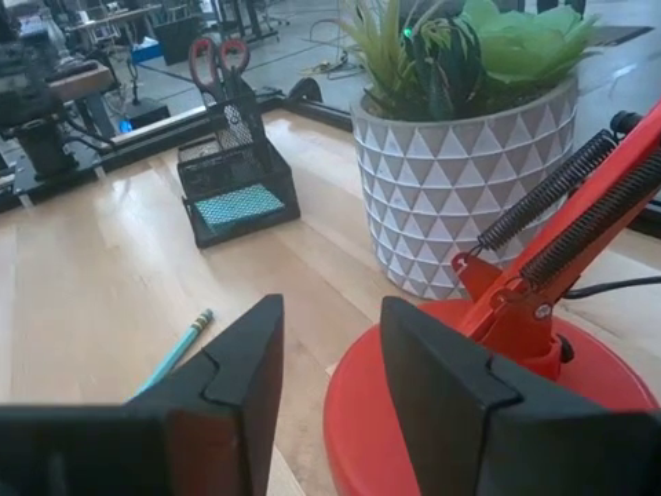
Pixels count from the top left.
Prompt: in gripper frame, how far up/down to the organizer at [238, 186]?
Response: Down by 5.2 cm.

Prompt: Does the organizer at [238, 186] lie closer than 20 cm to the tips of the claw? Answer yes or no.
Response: No.

